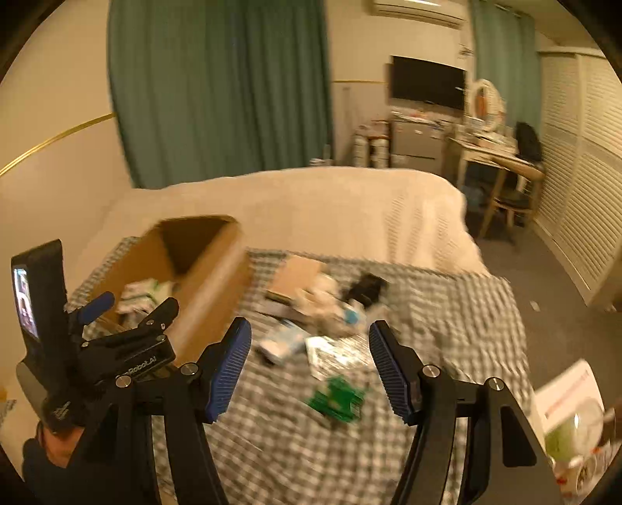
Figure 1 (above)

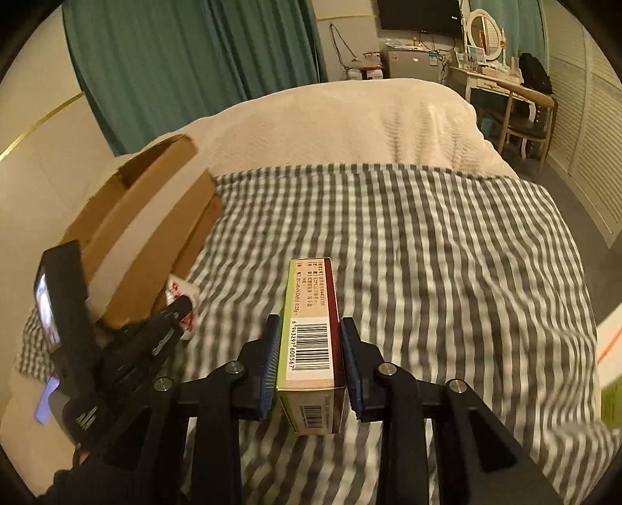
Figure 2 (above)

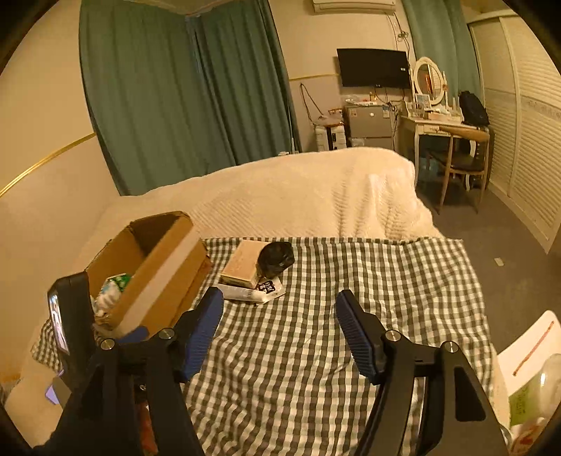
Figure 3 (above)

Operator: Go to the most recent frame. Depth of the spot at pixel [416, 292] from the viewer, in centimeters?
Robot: 30
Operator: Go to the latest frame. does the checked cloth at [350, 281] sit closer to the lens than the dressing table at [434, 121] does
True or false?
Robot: true
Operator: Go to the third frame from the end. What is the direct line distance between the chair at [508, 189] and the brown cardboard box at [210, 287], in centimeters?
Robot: 215
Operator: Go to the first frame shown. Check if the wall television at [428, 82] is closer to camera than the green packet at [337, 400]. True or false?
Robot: false
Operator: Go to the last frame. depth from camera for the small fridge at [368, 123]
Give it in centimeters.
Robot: 161
